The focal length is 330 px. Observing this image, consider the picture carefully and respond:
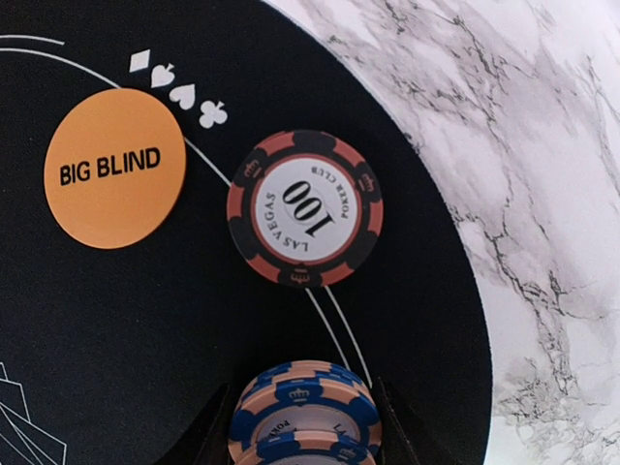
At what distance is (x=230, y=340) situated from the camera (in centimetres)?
9.4

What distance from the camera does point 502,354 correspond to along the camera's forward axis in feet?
0.36

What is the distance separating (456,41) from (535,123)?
47mm

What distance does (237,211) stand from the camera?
0.08 m

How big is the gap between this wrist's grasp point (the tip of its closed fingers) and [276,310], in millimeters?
30

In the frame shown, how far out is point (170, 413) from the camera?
0.301 ft

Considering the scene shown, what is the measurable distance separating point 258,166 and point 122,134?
44 millimetres

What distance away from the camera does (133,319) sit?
90 mm

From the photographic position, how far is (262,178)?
0.08m

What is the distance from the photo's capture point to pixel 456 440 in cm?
10.5

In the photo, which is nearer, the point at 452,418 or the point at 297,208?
the point at 297,208

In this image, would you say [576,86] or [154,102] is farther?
[576,86]

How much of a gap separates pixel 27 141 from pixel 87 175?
0.03 meters

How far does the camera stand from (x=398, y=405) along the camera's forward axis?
0.08m

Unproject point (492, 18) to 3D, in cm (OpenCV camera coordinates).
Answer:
(8.2, -9.1, 10.7)

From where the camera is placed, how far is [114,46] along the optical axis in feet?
0.29

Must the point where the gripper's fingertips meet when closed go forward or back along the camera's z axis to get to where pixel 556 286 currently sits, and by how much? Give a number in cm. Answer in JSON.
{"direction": "forward", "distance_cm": 1.8}

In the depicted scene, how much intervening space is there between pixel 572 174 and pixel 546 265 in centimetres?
4.3

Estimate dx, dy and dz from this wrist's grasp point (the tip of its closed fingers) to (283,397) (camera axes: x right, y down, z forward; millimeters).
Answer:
(-5, -13, -23)

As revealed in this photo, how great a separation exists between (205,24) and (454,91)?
0.09m

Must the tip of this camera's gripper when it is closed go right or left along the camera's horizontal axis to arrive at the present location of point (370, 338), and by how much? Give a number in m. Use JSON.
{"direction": "right", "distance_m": 0.020}

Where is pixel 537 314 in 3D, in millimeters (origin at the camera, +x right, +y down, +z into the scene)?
(97, 35, 111)

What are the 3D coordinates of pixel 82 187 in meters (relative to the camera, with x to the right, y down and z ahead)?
(-0.066, -0.013, 0.085)

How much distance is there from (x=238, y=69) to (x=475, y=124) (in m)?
0.08
